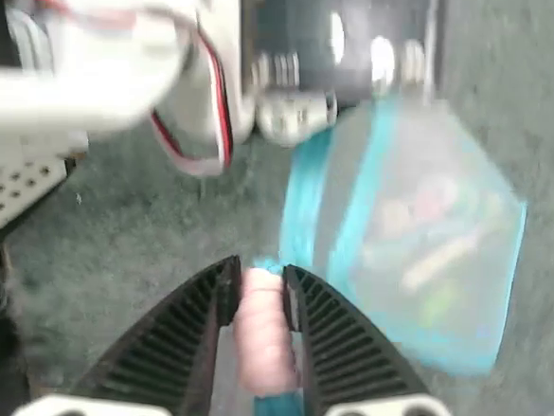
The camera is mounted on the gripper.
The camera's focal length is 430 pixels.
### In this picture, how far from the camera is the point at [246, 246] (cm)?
Around 29.3 centimetres

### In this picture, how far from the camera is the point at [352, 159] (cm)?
Around 30.7 centimetres

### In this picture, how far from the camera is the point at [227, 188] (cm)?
Around 28.9 centimetres

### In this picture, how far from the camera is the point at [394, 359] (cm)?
Around 9.0 centimetres

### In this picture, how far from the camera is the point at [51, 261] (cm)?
Around 27.1 centimetres

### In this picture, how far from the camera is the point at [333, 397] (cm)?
Around 8.3 centimetres

